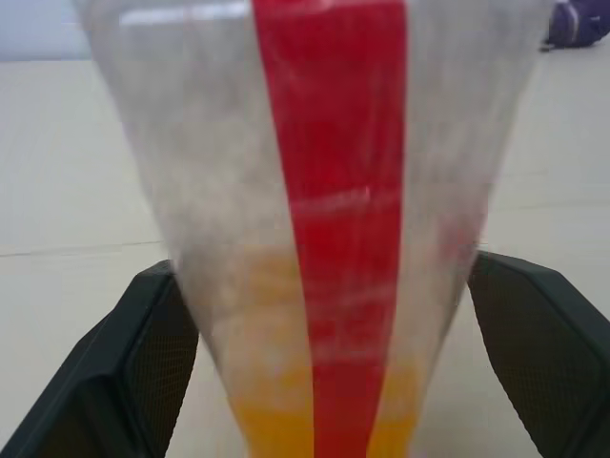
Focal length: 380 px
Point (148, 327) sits 6.4 centimeters from the camera.
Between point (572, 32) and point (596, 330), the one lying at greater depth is point (572, 32).
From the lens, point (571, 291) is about 6.9 centimeters away.
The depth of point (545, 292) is 6.9 centimeters.
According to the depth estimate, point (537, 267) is 7.7 centimeters from the camera.
